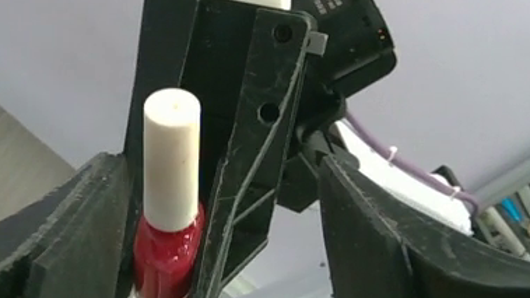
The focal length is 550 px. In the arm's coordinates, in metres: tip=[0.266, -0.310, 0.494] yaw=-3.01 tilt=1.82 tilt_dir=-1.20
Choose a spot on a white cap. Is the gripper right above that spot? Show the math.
White cap: at (172, 109)
Going straight down, the gripper lands at: (184, 195)
Gap right in the image ≈ -0.020 m
Gap up in the image ≈ 0.002 m
Image right, in the arm's axes = (cos(yaw), sin(yaw)) = (cos(-3.01), sin(-3.01)) = (-0.991, -0.131)
Image up, in the arm's axes = (-sin(yaw), cos(yaw)) = (0.131, -0.991)
Move = gap right × image right + gap up × image up = -0.020 × (-0.991, -0.131) + 0.002 × (0.131, -0.991) = (0.020, 0.001) m
Goal = tip + move = (0.266, -0.310) + (0.020, 0.001) = (0.286, -0.309) m
Length of the move = √(0.020² + 0.001²) = 0.02002 m
Lined up (within 0.02 m)? 0.02002 ≥ 0.02, so no
